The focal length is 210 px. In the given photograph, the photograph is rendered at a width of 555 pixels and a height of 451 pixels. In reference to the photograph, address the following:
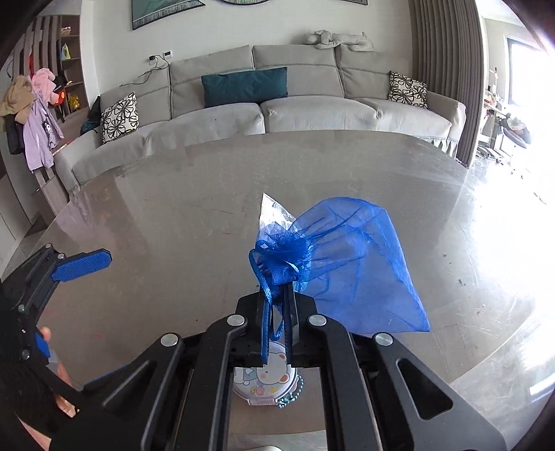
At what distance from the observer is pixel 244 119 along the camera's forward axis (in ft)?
3.647

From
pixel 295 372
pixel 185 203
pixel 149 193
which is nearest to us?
pixel 295 372

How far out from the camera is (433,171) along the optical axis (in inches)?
15.92

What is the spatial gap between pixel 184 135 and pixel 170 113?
0.662m

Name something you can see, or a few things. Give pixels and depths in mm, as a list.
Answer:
- bench [156,222]: 327 mm

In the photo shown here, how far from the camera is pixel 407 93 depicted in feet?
4.368

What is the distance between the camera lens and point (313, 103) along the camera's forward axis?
1.172 m

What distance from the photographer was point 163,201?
0.378 meters

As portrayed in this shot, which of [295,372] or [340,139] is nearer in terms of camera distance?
[295,372]

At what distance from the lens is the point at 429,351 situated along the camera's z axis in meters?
0.138

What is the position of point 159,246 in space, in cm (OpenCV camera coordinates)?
(-17.2, 2.8, 28.1)

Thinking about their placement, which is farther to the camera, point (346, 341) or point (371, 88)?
point (371, 88)

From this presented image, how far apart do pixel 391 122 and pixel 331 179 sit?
119.2cm

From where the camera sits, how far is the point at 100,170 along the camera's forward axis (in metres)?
1.098

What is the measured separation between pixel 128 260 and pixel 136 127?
5.513 feet

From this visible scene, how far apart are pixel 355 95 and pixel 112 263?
1955mm

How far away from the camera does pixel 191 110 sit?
145.2 cm

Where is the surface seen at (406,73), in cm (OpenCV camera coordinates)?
(135.9, -160.0, 145.2)
